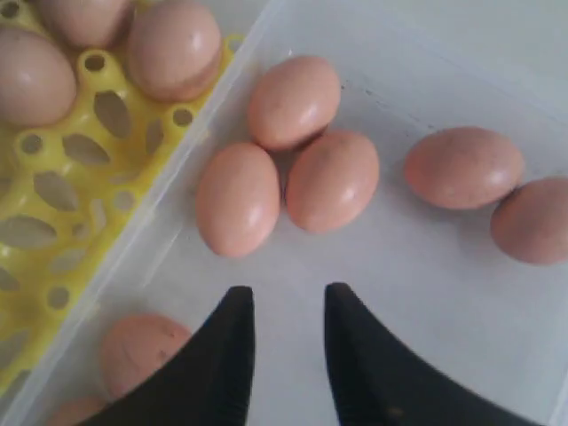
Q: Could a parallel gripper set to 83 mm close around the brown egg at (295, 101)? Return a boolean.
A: True
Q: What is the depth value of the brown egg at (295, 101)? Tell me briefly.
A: I'd say 216 mm.
